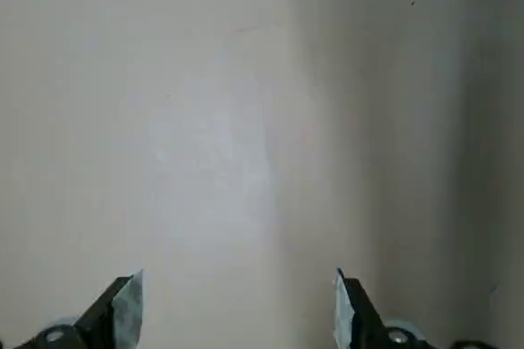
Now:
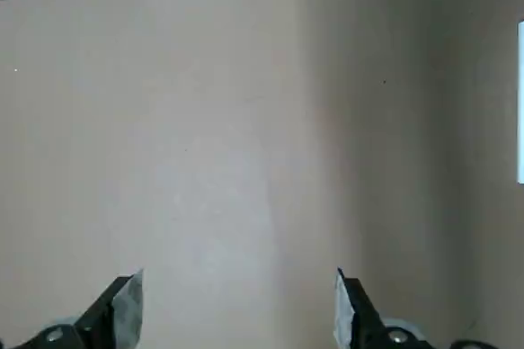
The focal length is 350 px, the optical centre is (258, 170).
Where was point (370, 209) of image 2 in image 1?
[387, 162]
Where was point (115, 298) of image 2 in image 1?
on the gripper
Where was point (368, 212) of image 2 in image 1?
[384, 167]
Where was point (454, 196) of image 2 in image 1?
[488, 147]
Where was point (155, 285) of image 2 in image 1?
[144, 248]
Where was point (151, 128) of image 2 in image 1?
[124, 68]
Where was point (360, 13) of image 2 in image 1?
out of view
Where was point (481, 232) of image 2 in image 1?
[516, 189]
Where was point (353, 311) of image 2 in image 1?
on the gripper
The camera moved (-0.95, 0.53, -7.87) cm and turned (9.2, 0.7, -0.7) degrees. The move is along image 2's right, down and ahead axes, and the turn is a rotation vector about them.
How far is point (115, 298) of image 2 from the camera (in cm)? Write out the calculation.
In image 1: it moves with the camera, so can't triangulate
Depth ≈ 12.1 cm
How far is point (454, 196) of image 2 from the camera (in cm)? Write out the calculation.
In image 1: (488, 147)
Lens distortion: small
With the camera's turn undone = (488, 147) rotated by (-9.2, -0.7, 0.7) degrees = (483, 206)
Parallax in x = 483 - 454 = 29 px
Pixels from centre = 483 - 258 = 225 px
Depth = (focal length · move right - pixels from centre · move ahead) / parallax = (350 · (-0.95) - 225 · (-7.87)) / 29 = (-332.5 - (-1770.75)) / 29 = 1438.25 / 29 = 49.6 cm
